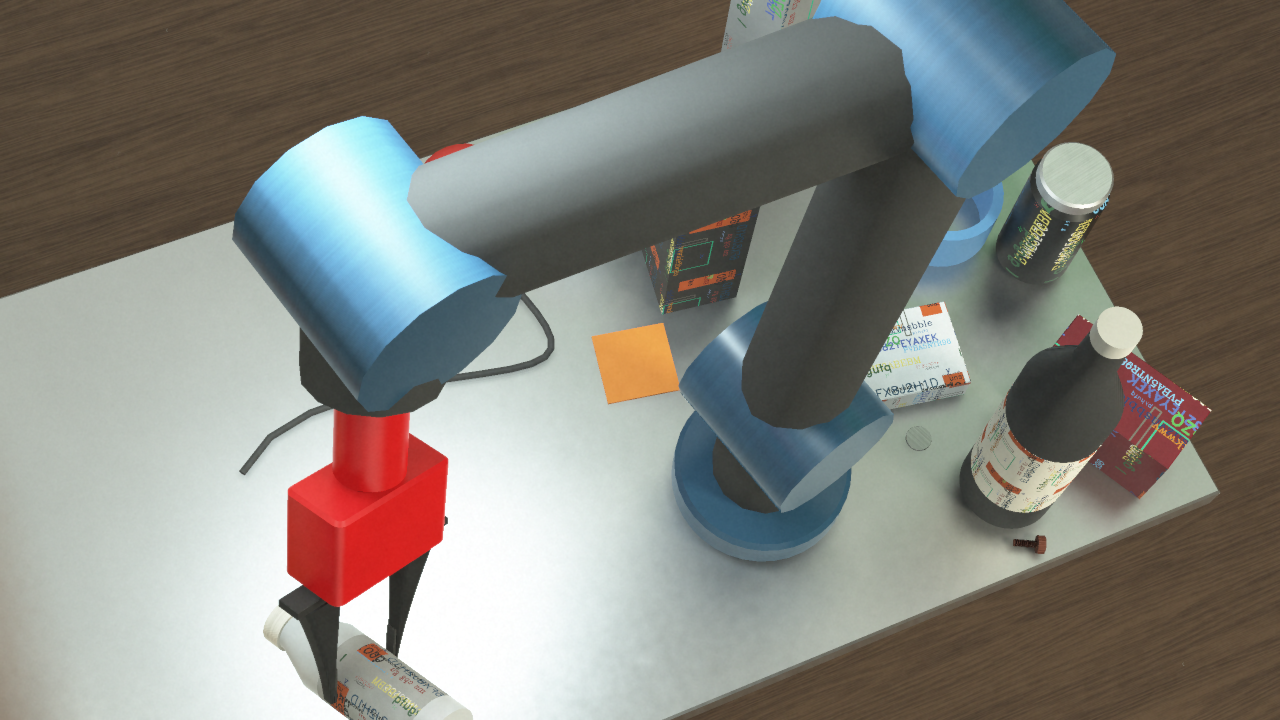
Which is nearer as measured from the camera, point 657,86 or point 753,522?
point 657,86

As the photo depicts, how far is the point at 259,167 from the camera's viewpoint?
7.391 feet

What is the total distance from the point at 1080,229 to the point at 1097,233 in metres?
0.843

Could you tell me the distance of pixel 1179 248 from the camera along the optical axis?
229.2 cm

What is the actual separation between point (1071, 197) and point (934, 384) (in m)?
0.181

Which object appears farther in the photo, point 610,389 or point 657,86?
point 610,389

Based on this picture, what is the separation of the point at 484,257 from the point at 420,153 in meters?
1.351

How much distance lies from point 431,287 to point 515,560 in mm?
552

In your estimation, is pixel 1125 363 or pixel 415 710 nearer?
pixel 415 710

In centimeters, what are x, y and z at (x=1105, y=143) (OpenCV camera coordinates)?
(57.7, -26.8, 234.3)

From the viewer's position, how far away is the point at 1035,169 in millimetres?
1477

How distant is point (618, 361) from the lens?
151.8 cm

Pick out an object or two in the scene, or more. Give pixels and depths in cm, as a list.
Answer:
- tile (635,363): 151.8 cm
- bottle (364,676): 114.1 cm

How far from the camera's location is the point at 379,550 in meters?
1.073

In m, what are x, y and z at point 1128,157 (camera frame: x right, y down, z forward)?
(0.604, -0.250, 2.338)

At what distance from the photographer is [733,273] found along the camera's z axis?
1.503 meters

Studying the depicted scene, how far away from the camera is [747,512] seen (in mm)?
1440

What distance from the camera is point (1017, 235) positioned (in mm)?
1522
